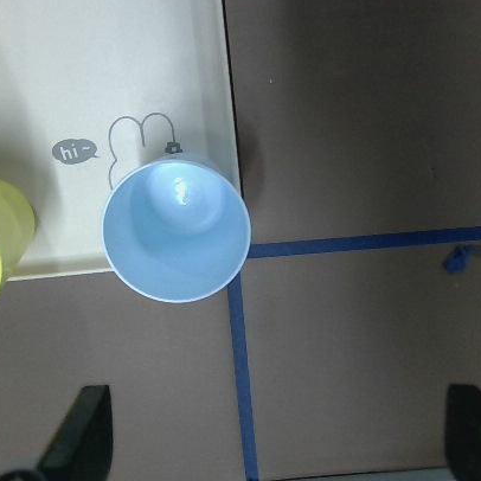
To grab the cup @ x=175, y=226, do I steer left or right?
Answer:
left
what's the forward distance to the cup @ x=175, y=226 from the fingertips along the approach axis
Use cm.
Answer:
20.2
